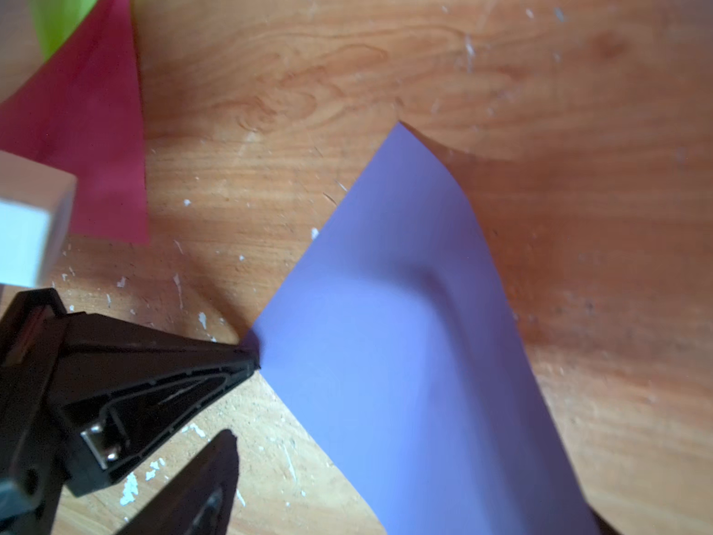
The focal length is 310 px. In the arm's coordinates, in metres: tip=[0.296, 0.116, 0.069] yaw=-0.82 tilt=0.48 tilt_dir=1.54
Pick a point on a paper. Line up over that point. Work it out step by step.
Paper: at (392, 356)
Going straight down, the gripper lands at: (407, 368)
Offset right in the picture ~ -0.008 m
Offset up in the picture ~ 0.005 m
Picture right, in the arm's axes = (cos(yaw), sin(yaw)) = (cos(-0.82), sin(-0.82)) = (0.682, -0.731)
Picture up, in the arm's axes = (-sin(yaw), cos(yaw)) = (0.731, 0.682)
Move = offset right * picture right + offset up * picture up = -0.008 * (0.682, -0.731) + 0.005 * (0.731, 0.682) = (-0.002, 0.009) m
Target = tip + move = (0.296, 0.116) + (-0.002, 0.009) = (0.294, 0.125) m
Distance to move = sqrt((-0.002)**2 + 0.009**2) = 0.009 m
Lined up before the move (within 0.02 m)? 0.009 < 0.02, so yes
